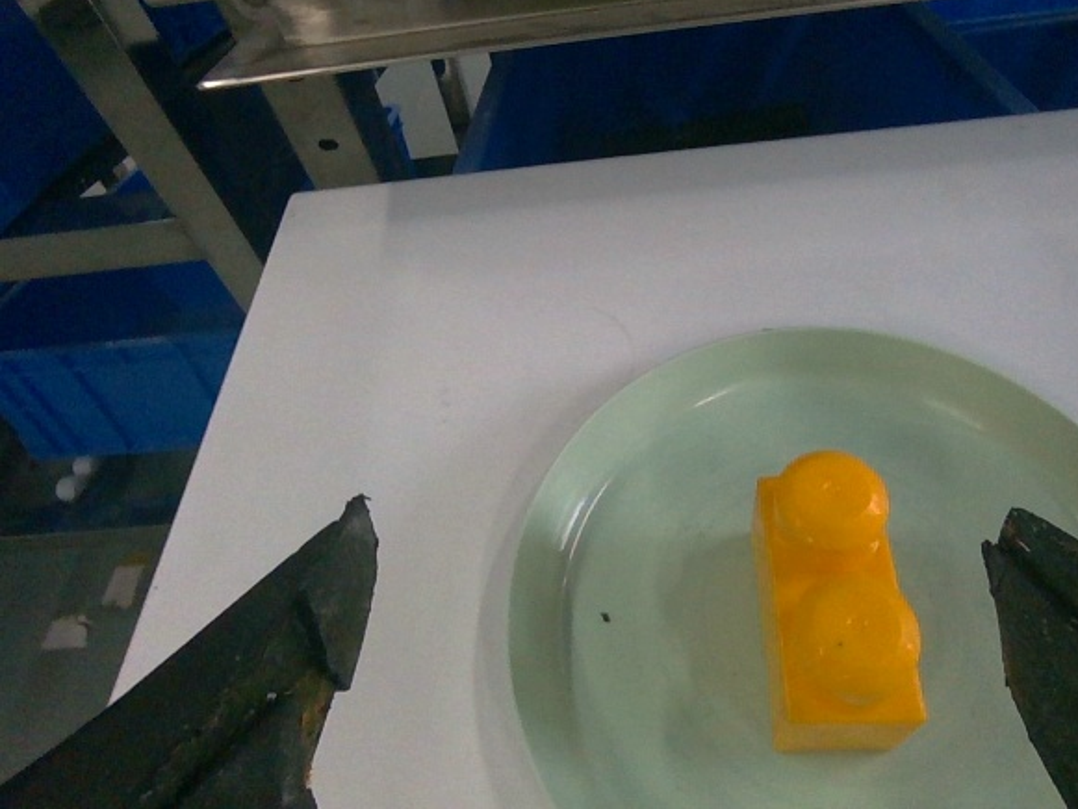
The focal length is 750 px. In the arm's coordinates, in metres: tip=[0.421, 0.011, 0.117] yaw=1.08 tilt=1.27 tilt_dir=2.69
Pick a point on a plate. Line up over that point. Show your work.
Plate: at (611, 624)
Where the gripper would land: (711, 786)
Gap right in the image ≈ -0.024 m
Gap up in the image ≈ 0.043 m
Image right, in the arm's axes = (cos(yaw), sin(yaw)) = (cos(1.08), sin(1.08)) = (0.471, 0.882)
Image up, in the arm's axes = (-sin(yaw), cos(yaw)) = (-0.882, 0.471)
Move = gap right * image right + gap up * image up = -0.024 * (0.471, 0.882) + 0.043 * (-0.882, 0.471) = (-0.049, -0.001) m
Goal = tip + move = (0.421, 0.011) + (-0.049, -0.001) = (0.372, 0.010) m
Distance to move = sqrt((-0.049)^2 + (-0.001)^2) = 0.049 m
Already lined up (within 0.02 m)? 0.049 >= 0.02, so no
